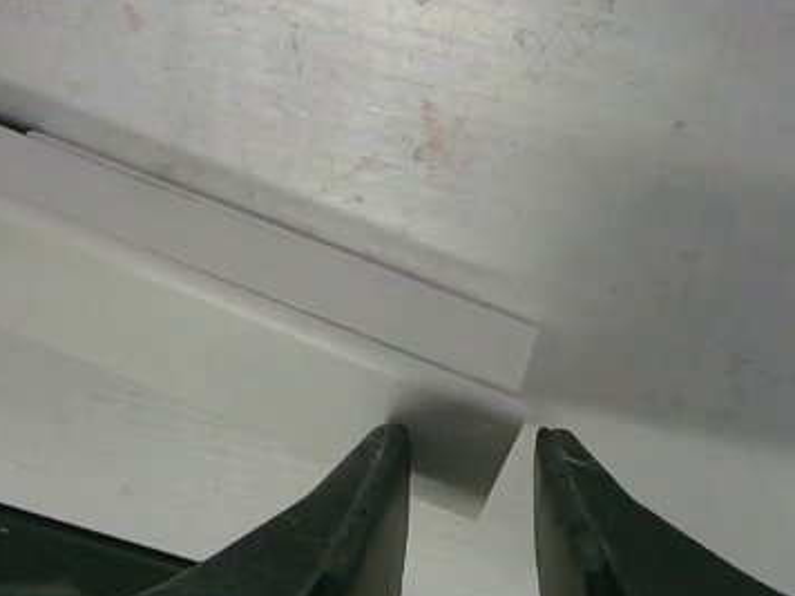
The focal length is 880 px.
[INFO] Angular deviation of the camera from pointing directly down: 35°
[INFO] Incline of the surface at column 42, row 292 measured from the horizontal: 4°
